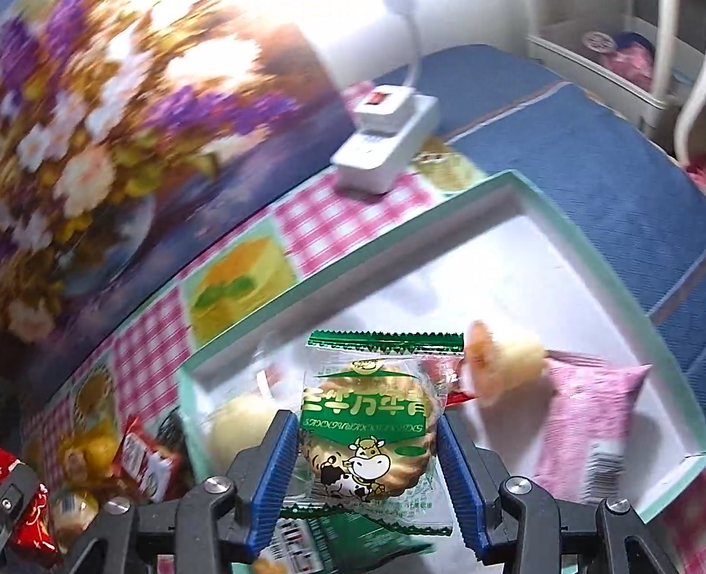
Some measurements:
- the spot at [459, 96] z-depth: 33 centimeters
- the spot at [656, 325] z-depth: 16 centimeters
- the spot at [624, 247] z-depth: 19 centimeters
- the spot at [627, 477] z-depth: 13 centimeters
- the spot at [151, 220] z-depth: 30 centimeters
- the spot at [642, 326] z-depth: 15 centimeters
